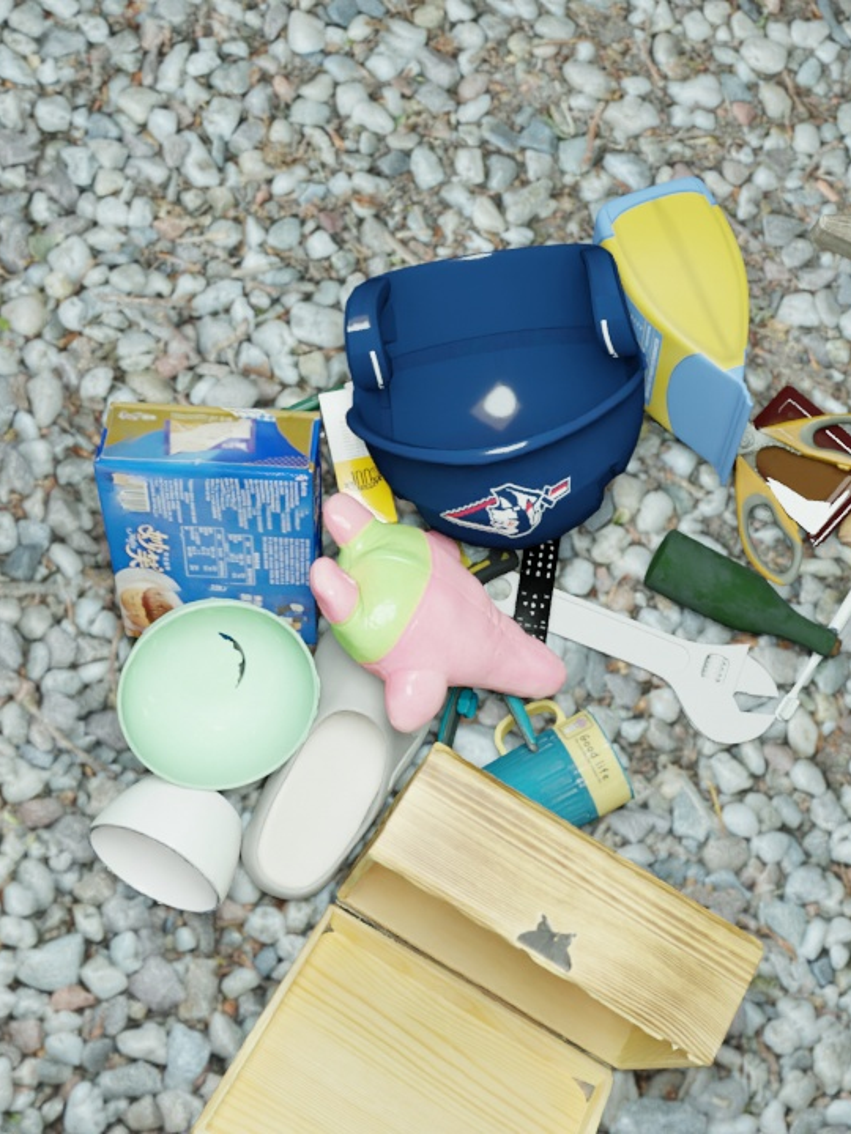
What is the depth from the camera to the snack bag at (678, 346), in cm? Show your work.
Edge pixels: (641, 189), (726, 480)
Physical span across the line of sight ≈ 24.6 cm
Span in the image = √((726 − 641)² + (480 − 189)²) = 303 px
Focal length ≈ 1450 px
Distance = focal length × physical span ÷ span in the image = 1450 × 24.6 ÷ 303 = 117.7 cm
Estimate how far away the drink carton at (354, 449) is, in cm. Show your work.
Edge pixels: (331, 390), (381, 521)
Physical span across the line of sight ≈ 11.6 cm
Span in the image = √((381 − 331)² + (521 − 390)²) = 140 px
Distance = focal length × physical span ÷ span in the image = 1450 × 11.6 ÷ 140 = 120.1 cm
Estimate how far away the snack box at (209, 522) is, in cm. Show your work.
Edge pixels: (139, 402), (139, 636)
Physical span across the line of sight ≈ 17.9 cm
Span in the image = 636 − 402 = 234 px
Distance = focal length × physical span ÷ span in the image = 1450 × 17.9 ÷ 234 = 110.9 cm
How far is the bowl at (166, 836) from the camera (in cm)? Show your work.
Edge pixels: (91, 824), (237, 862)
Physical span across the line of sight ≈ 11.8 cm
Span in the image = √((237 − 91)² + (862 − 824)²) = 151 px
Distance = focal length × physical span ÷ span in the image = 1450 × 11.8 ÷ 151 = 113.3 cm
